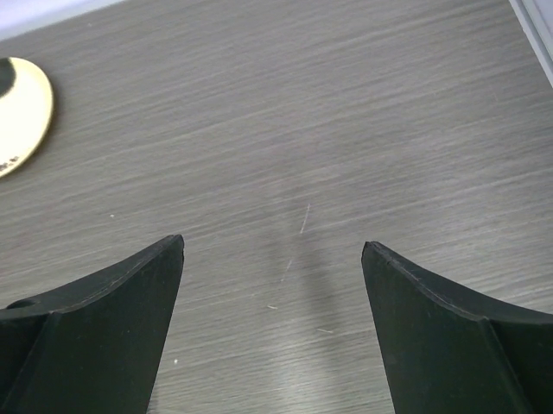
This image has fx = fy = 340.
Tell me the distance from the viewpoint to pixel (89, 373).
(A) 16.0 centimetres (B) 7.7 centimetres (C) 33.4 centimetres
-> B
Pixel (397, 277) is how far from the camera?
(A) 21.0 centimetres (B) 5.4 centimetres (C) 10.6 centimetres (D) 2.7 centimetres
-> C
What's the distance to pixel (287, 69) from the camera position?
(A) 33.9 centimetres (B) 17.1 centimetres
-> A
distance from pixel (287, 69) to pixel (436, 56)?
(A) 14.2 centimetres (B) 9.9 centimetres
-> A
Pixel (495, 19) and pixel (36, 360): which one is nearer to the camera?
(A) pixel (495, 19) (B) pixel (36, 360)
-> B
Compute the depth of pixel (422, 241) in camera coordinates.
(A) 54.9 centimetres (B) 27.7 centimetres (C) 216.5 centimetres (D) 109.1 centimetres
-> B
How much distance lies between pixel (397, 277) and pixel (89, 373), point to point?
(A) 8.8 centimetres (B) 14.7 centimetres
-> A
